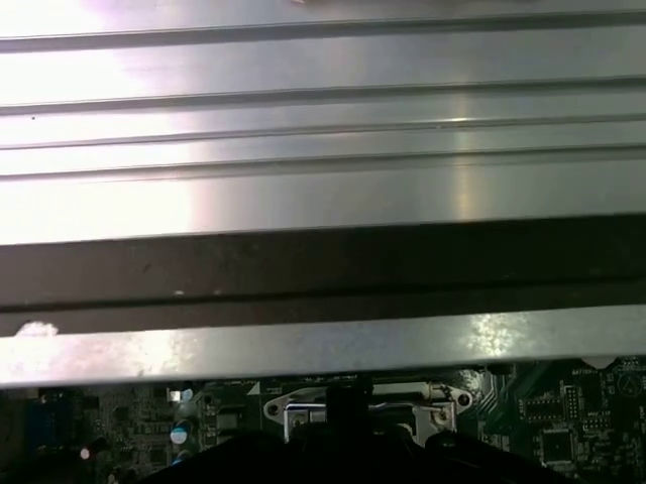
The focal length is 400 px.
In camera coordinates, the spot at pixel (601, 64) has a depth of 223 mm.
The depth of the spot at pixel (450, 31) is 225 mm.
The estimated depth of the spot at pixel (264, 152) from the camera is 220 mm.
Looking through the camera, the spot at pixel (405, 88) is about 221 mm away.
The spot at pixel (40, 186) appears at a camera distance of 220 mm.
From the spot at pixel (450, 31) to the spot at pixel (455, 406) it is 204 mm.
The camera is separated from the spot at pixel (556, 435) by 198 mm.
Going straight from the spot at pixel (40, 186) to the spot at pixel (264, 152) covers 126 mm.
